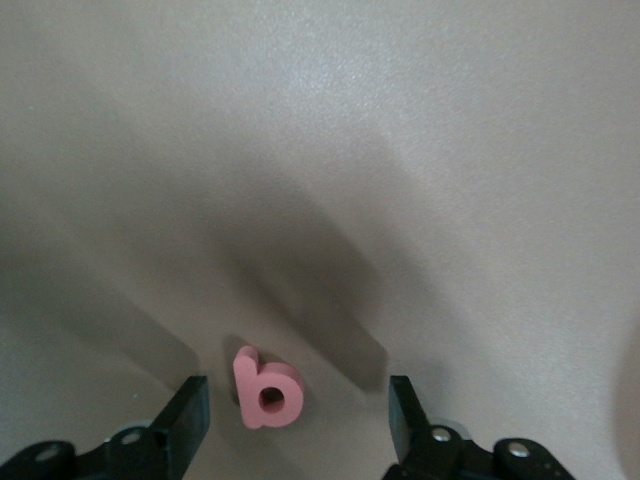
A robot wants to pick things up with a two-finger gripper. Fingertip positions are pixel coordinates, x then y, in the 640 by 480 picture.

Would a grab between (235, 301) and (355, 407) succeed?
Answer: No

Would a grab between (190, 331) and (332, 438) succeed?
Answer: Yes

